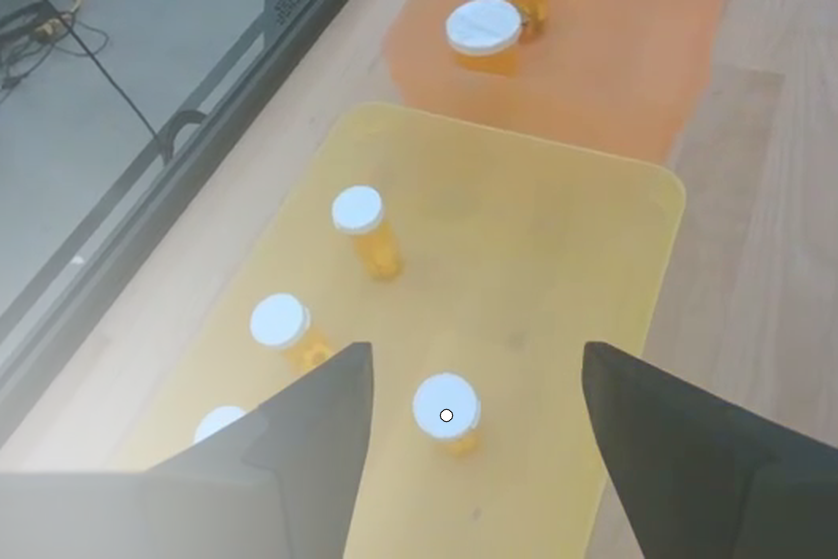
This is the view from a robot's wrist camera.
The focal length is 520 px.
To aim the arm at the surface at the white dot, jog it 0.006 metres to the left and 0.066 metres down.
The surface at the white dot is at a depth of 0.204 metres.
